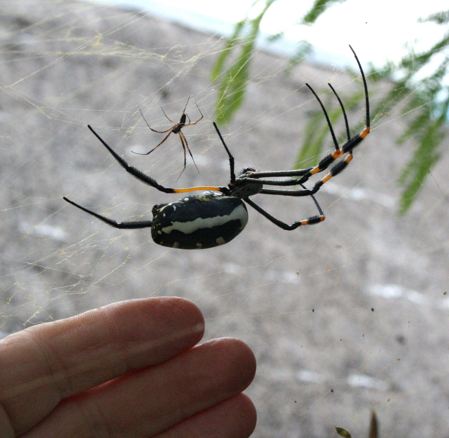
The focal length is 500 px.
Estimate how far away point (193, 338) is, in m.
0.13
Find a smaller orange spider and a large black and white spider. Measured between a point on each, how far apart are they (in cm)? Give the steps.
Smaller orange spider: at (176, 131), depth ≈ 16.1 cm
Large black and white spider: at (232, 198), depth ≈ 12.9 cm
Difference in the image plane ≈ 2.9 cm
Depth difference = 16.1 − 12.9 = 3.2 cm
Distance = √(difference in the image plane² + depth difference²) = √(2.9² + 3.2²) = 4.3 cm
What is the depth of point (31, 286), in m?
0.19
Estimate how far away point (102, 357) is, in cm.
12.9
